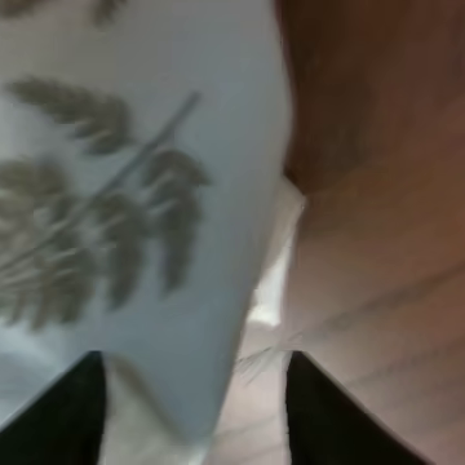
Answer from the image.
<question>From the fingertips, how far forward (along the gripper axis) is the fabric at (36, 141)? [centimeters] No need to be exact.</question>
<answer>roughly 6 centimeters</answer>
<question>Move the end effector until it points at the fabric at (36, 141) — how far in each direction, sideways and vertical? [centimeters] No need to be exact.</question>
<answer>5 centimeters left / 4 centimeters up</answer>
